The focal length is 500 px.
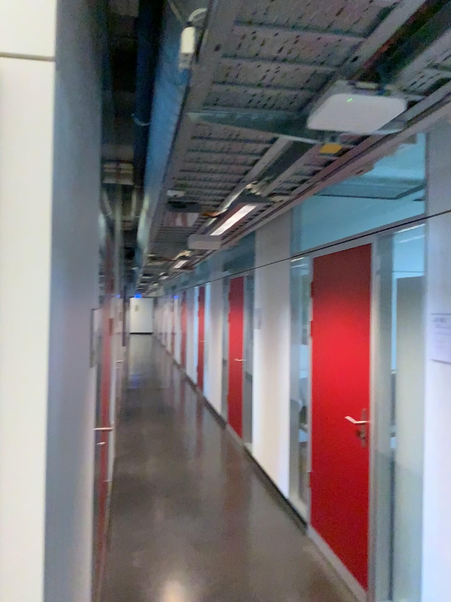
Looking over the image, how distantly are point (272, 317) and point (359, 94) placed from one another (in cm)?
345

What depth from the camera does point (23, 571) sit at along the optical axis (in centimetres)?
88

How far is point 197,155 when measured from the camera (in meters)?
2.02

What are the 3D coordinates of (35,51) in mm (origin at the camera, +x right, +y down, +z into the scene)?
(-337, -432, 889)

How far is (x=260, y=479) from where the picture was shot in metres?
5.00

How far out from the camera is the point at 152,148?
2781 mm

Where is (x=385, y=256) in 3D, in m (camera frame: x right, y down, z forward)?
(0.90, -0.21, 2.80)

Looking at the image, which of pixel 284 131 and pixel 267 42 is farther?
pixel 284 131

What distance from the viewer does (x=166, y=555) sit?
342cm

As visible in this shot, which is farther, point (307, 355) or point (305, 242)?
point (305, 242)

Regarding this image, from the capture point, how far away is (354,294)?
9.99 feet

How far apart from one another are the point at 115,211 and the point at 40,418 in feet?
11.0

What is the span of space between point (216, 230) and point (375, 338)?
1377mm

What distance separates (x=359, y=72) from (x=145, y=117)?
1.68 meters

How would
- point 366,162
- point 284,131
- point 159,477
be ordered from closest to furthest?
1. point 284,131
2. point 366,162
3. point 159,477

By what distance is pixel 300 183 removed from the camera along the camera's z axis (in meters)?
2.39

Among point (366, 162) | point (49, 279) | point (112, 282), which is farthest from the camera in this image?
point (112, 282)

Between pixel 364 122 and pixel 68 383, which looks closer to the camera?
pixel 68 383

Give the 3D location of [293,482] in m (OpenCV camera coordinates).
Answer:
(0.57, 1.54, 4.09)

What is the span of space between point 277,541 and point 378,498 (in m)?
1.22

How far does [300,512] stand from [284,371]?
3.73 ft

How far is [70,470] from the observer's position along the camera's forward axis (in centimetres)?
123

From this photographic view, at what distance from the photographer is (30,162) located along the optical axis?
88 cm
